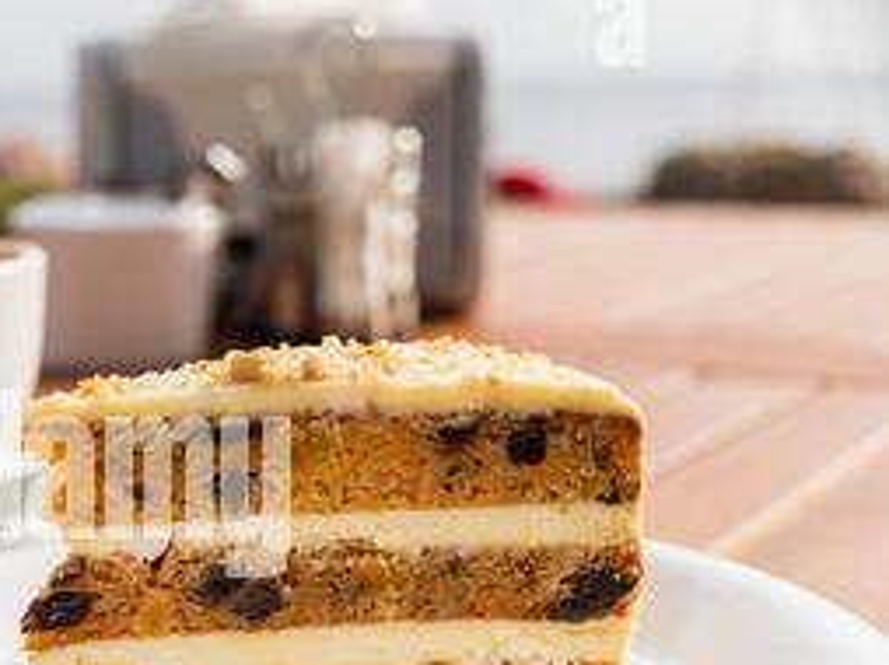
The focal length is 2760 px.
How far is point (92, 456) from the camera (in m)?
0.607
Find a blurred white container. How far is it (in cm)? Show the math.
Pixel: (124, 278)
Endpoints: (15, 215), (211, 323)
Size in the image = sqrt((211 - 15)^2 + (323 - 215)^2) = 224 px
True size ≈ 7.8 cm
Depth = focal length * true size / size in the image = 2760 * 7.8 / 224 = 96.1 cm
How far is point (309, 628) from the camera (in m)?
0.616
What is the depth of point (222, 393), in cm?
59.9
